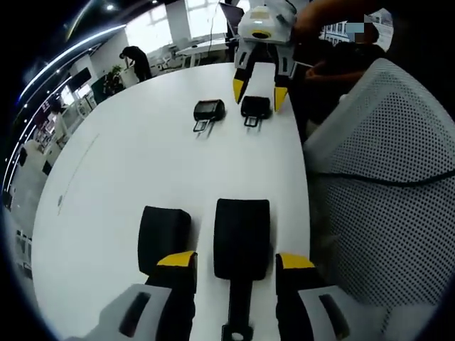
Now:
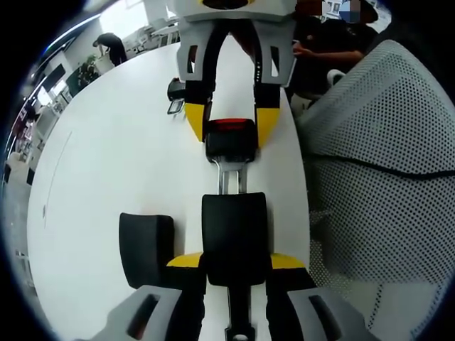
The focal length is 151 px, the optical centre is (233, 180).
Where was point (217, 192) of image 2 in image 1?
[231, 197]
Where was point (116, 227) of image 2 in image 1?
[138, 219]
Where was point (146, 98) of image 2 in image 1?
[173, 115]
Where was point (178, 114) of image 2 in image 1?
[203, 132]
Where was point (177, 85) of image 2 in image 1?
[203, 107]
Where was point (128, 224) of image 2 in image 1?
[151, 216]
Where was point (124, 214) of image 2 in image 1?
[148, 207]
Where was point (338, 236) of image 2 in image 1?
[338, 243]
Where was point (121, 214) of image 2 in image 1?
[146, 207]
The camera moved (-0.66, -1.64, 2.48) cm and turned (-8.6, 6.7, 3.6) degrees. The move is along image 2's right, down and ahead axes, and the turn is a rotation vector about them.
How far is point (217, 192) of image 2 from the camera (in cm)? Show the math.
Match in image 1: (231, 197)
Lens distortion: small
Corrected for the turn = (231, 197) rotated by (8.6, -6.7, -3.6) degrees = (214, 175)
Parallax in y = 175 − 192 = -17 px
Pixels from centre = 175 − 180 = -5 px
Depth = (focal length × move down − pixels from centre × move ahead) ÷ parallax = (151 × (-1.64) − (-5) × 2.48) ÷ (-17) = (-247.64 − (-12.4)) ÷ (-17) = -235.24 ÷ (-17) = 13.8 cm
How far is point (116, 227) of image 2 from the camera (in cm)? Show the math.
Match in image 1: (138, 219)
Lens distortion: too large to triangulate
Depth by eye ≈ 13.2 cm
